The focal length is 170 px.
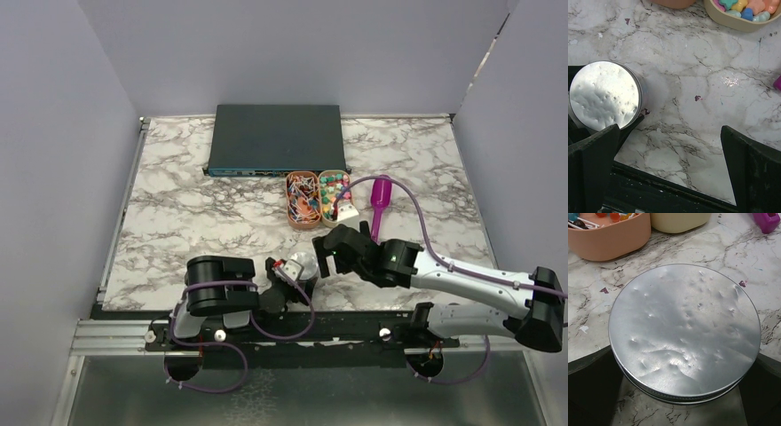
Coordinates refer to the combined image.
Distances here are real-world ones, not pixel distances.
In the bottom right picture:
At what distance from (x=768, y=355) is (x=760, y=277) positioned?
0.325ft

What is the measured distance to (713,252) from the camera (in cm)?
22.3

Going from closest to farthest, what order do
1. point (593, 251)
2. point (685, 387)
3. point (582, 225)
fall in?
point (685, 387), point (593, 251), point (582, 225)

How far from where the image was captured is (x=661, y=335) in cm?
8.8

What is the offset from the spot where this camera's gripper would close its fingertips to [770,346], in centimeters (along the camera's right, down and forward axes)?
(8.7, 0.5, 0.8)

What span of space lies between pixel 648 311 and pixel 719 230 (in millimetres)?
214

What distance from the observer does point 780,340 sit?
0.16m

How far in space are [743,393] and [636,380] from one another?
0.08 meters

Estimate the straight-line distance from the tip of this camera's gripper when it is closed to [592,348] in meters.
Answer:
0.08

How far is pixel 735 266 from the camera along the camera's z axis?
0.21 metres

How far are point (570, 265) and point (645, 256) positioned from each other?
8.7 centimetres

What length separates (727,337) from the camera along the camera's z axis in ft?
0.29

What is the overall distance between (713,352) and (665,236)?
0.20 meters

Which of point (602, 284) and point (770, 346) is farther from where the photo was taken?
point (602, 284)

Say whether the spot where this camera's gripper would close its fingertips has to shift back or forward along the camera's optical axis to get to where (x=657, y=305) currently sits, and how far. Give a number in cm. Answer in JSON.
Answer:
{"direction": "back", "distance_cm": 5.2}

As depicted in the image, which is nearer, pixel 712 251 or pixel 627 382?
pixel 627 382

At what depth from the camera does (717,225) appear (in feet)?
0.83

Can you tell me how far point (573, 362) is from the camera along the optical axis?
0.10 m

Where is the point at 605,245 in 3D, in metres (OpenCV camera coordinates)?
(-0.073, -0.078, 0.188)

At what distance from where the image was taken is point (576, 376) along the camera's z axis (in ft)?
0.27

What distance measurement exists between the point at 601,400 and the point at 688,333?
0.224ft

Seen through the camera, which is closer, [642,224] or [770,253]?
[642,224]

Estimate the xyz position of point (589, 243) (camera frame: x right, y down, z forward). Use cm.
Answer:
(-8.6, -7.7, 18.3)

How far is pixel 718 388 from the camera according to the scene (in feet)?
0.25

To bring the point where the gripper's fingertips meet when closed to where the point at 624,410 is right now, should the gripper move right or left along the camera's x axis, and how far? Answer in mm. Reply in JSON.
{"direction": "left", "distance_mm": 42}

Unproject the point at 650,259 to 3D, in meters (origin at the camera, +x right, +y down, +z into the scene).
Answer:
(-0.029, -0.072, 0.214)

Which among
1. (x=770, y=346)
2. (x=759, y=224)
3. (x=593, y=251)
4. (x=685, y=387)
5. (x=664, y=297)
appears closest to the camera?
(x=685, y=387)
